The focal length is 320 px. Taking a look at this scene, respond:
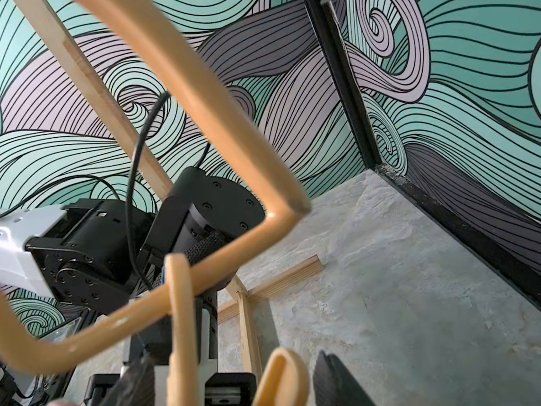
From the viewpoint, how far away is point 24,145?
2.000 ft

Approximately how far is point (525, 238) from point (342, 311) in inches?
8.32

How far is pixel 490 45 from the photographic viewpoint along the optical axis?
31.7 centimetres

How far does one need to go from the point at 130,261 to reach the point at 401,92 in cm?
43.4

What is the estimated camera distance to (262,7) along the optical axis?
1.954 ft

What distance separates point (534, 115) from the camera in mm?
305

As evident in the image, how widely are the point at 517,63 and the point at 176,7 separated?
514mm

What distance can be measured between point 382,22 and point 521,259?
32.5 centimetres

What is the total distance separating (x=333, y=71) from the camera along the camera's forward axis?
645mm

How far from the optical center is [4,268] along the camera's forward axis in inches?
9.69

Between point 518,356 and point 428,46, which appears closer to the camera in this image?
point 518,356

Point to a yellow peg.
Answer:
(267, 399)

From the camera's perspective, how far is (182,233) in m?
0.221

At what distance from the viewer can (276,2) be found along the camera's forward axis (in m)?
0.597

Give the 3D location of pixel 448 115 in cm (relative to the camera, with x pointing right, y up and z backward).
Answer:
(20.8, 9.6, -41.5)

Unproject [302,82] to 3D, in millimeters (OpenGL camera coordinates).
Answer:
(58, 223, -655)

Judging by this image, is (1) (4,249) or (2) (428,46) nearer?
(1) (4,249)

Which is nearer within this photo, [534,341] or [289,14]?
[534,341]
